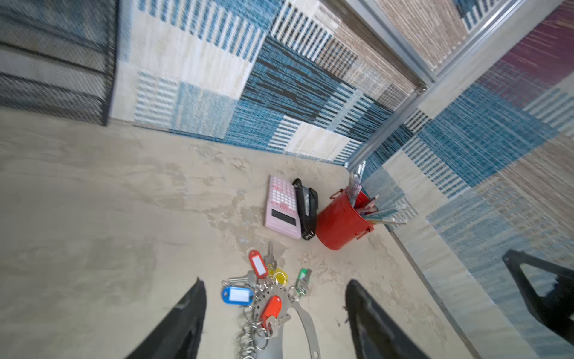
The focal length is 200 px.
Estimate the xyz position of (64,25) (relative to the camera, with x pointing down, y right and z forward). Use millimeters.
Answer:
(-197, -301, 285)

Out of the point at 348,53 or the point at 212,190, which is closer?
the point at 212,190

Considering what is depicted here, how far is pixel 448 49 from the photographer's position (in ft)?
1.939

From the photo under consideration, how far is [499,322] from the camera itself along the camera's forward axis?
507mm

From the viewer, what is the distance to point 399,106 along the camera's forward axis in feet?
2.324

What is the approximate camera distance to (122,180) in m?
0.321

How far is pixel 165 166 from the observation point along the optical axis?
379mm

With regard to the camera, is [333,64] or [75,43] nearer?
[75,43]

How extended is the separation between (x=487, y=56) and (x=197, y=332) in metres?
0.864

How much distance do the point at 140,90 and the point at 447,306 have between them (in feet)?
3.094

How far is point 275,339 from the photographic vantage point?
11.46 inches

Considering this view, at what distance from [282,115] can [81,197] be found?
44.0cm

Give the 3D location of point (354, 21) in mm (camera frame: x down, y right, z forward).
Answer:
(-312, 174, 442)

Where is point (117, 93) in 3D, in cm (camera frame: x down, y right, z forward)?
(-13.9, -29.7, 37.7)

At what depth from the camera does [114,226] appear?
276 millimetres

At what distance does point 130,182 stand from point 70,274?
13.8cm

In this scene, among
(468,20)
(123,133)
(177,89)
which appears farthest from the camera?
(468,20)

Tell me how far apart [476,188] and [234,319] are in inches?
27.16

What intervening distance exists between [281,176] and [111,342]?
0.417 meters

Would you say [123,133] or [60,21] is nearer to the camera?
[60,21]

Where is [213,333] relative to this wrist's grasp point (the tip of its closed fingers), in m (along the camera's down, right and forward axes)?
(0.142, -0.078, 0.164)

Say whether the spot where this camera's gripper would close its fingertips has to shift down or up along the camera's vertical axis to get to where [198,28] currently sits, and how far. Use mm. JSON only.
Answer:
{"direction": "up", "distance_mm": 289}

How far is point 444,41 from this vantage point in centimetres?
56.4

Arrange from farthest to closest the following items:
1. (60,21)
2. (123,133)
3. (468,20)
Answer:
1. (468,20)
2. (123,133)
3. (60,21)

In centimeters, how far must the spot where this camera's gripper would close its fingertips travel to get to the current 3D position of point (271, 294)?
27.0

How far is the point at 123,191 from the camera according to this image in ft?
1.024

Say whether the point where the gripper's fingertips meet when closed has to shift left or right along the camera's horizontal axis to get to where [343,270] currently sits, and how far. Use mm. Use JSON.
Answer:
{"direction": "right", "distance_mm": 154}
